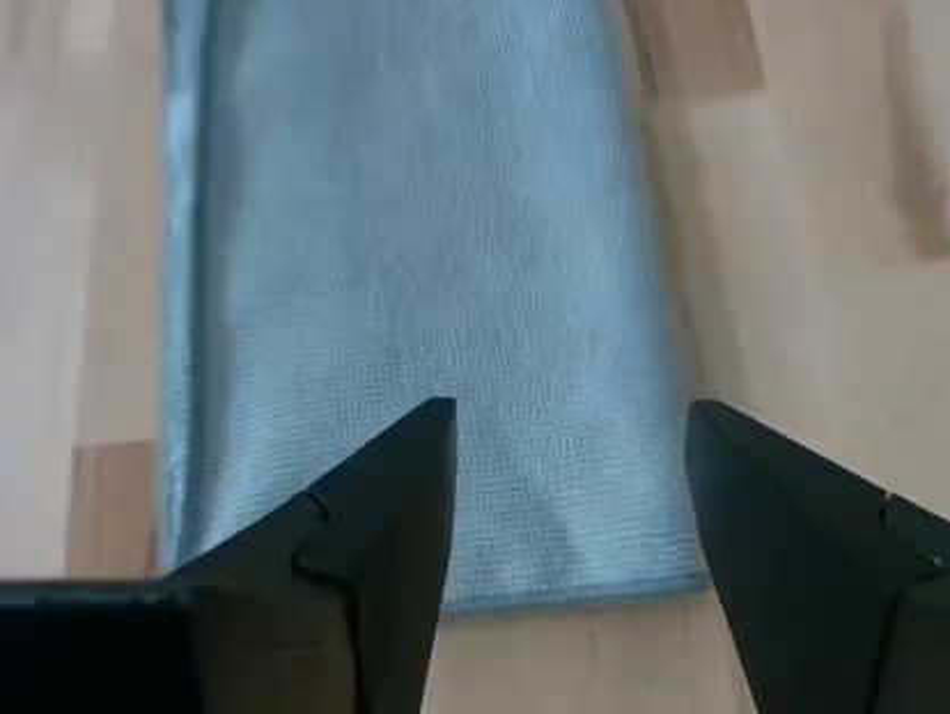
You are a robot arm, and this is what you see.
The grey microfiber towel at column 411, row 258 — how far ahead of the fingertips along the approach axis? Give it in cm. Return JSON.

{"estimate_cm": 12.1}

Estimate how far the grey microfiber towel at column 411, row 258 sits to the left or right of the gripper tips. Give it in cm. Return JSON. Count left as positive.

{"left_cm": 4.3}

